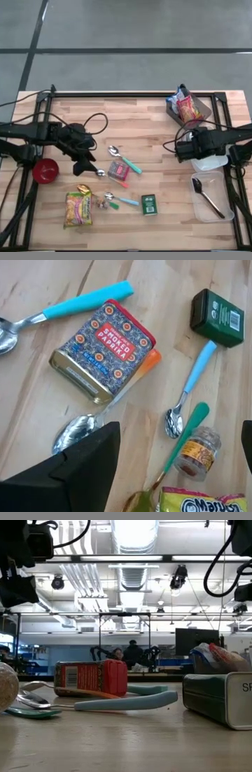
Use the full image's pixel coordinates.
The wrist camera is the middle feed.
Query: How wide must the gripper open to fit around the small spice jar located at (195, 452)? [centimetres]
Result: ~3.8 cm
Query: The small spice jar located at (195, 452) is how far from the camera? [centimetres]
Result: ~25.9 cm
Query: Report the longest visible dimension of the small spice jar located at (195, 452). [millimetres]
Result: ~62 mm
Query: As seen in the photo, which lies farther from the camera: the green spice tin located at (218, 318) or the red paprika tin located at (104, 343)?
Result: the green spice tin
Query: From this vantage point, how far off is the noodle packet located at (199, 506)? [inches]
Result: ~9.6 in
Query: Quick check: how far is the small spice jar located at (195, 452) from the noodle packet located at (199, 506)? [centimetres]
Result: ~5.5 cm
